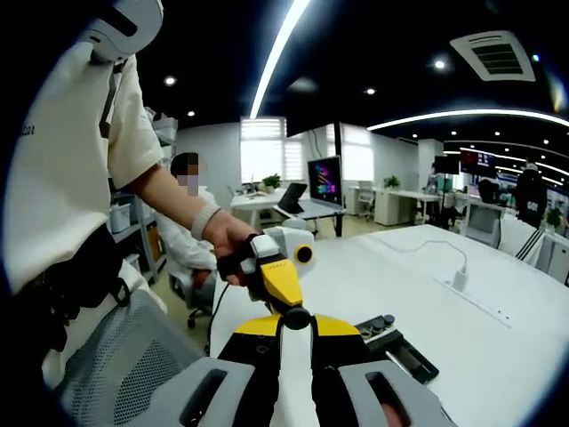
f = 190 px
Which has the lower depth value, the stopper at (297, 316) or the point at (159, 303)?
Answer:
the stopper at (297, 316)
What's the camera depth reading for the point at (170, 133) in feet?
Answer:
6.8 feet
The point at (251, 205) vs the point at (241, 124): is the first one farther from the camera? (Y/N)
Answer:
N
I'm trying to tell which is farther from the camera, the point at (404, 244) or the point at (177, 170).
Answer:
the point at (177, 170)
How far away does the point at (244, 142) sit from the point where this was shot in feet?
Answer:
13.3 feet
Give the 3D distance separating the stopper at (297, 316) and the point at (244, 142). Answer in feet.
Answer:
15.1 feet
